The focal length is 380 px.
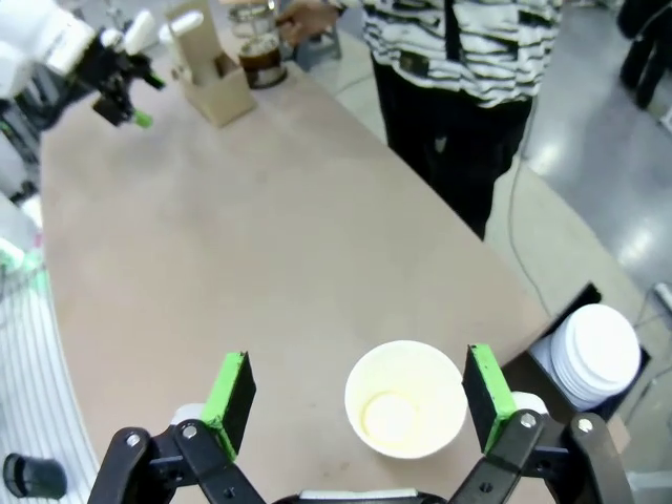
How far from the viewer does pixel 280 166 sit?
1.937 feet

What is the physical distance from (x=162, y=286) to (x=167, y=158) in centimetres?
25.7

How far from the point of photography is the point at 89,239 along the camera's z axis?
544 mm

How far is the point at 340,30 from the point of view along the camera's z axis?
2455mm

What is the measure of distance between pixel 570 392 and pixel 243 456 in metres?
0.348

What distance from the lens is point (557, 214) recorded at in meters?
1.476

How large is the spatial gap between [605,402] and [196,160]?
669 mm

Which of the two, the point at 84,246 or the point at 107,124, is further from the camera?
the point at 107,124

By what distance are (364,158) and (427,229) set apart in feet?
0.527

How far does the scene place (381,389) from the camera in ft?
1.011

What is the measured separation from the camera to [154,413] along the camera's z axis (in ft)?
1.350

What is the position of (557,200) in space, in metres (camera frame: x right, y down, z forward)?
(0.997, -0.275, 1.513)

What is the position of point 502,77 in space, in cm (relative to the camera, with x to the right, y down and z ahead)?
(22.6, -25.0, 44.4)

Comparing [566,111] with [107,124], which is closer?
[107,124]

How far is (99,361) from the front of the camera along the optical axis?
444mm

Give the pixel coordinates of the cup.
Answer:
(404, 415)

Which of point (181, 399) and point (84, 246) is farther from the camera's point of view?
point (84, 246)

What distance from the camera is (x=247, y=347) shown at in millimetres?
451
